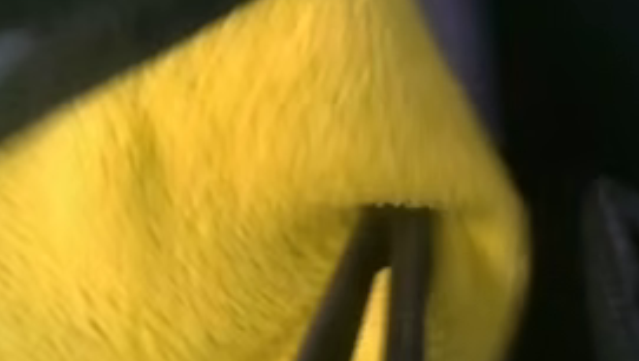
Query: distance from camera to point (588, 22) in centimetres? Number only.
Result: 17.1
Query: Tell me how far into the scene point (526, 126) sits, measured from the camera. I need it in centimetres. Number only.
Result: 17.5
Query: What's the camera's distance to point (491, 53) in centimetres? Number only.
Result: 17.6
Query: For this image, determine the depth of point (486, 90). I need it in centimetres. Number only.
Result: 17.7
Query: Not the pixel distance, the real one: how far is point (522, 107) from point (486, 90) in centimetres? Number only.
Result: 0.9
Query: In this picture, how far from the camera is point (503, 107) in centimetres? Number only.
Result: 17.6
Query: Depth estimate for point (536, 46), please. I need it in centimetres. Number only.
Result: 17.4
Query: Estimate the distance that separates point (503, 107) and point (588, 22). I need it in centimetres. Number only.
Result: 2.7
